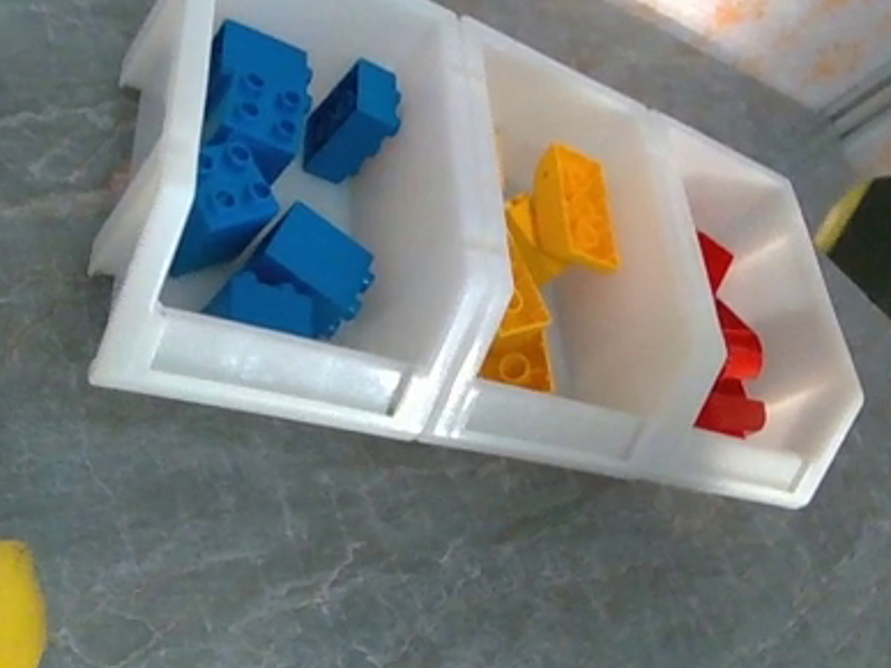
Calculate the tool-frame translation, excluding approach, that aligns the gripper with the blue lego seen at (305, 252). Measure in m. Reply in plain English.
The in-plane displacement from the gripper axis to the blue lego seen at (305, 252) amounts to 0.065 meters to the left and 0.077 meters down.
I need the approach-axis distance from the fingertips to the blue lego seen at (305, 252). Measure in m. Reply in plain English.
Close to 0.236 meters.
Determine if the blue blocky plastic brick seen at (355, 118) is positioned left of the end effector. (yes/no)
Yes
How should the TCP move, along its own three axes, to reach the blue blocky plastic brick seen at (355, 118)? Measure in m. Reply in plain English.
Move the gripper 0.051 meters to the left, 0.044 meters down and 0.294 meters forward.
